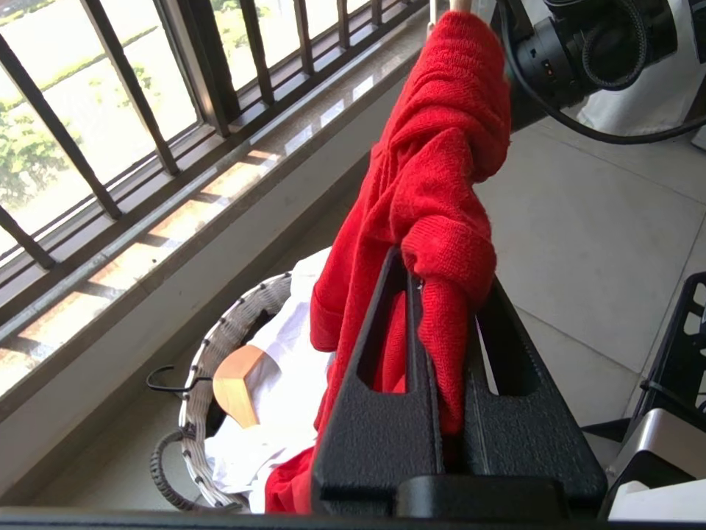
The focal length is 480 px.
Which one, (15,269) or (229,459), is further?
(15,269)

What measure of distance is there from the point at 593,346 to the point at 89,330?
99.1 cm

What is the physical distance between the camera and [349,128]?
1.157 metres

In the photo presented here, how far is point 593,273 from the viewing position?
112.9 cm

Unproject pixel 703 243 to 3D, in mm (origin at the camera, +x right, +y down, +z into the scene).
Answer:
(916, -58, 1170)

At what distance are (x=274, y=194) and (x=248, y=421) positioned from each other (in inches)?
21.47

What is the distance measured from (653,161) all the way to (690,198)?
0.508 ft

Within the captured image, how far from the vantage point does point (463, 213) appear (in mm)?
84

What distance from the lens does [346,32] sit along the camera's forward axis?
43.71 inches

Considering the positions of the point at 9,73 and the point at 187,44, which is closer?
the point at 9,73

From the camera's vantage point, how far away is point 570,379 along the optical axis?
98.7 cm

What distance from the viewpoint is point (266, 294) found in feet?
2.503

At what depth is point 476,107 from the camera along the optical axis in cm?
8.9

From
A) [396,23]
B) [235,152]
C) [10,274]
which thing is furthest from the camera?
[396,23]

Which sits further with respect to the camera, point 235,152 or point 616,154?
point 616,154

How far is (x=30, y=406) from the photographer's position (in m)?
0.790

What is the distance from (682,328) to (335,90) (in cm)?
87.9

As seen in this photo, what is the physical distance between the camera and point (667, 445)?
454 mm

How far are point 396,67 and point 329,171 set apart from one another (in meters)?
0.308

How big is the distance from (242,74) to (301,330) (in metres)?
0.563

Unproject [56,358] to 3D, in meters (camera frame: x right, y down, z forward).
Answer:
(-0.461, 0.145, 0.777)

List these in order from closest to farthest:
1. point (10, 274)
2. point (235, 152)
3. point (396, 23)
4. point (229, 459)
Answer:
point (229, 459), point (10, 274), point (235, 152), point (396, 23)

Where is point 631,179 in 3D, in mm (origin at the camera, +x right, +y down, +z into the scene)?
(795, -245, 1301)
